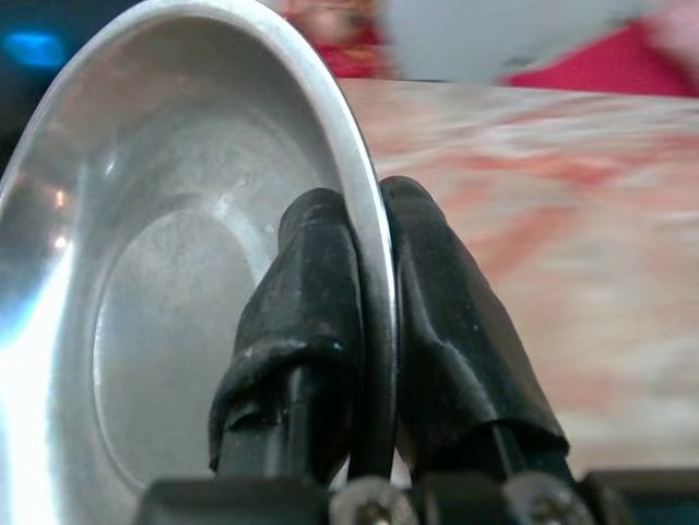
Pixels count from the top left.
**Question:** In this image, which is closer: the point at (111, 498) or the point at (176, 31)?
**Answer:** point at (176, 31)

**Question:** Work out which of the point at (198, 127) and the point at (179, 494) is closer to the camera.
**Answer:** point at (179, 494)

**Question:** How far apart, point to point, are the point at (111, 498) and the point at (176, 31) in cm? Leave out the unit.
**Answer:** 14

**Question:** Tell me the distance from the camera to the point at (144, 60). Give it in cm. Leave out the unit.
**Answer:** 13

